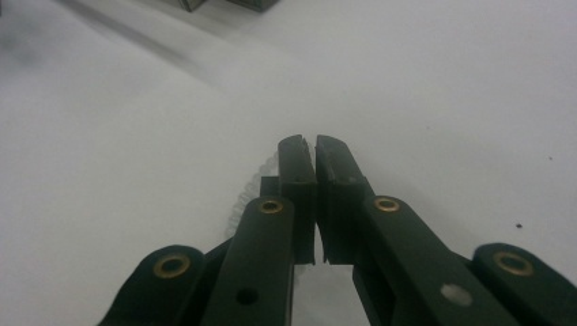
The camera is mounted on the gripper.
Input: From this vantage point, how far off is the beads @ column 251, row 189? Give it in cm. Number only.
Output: 15.1
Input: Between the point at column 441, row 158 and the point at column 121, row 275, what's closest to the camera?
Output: point at column 121, row 275
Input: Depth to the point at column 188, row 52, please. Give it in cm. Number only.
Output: 21.5
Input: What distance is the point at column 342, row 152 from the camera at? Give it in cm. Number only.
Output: 9.6
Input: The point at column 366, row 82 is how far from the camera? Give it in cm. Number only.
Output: 18.6
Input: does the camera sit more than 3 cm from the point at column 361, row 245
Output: yes
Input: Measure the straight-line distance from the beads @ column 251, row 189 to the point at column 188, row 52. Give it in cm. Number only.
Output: 12.6
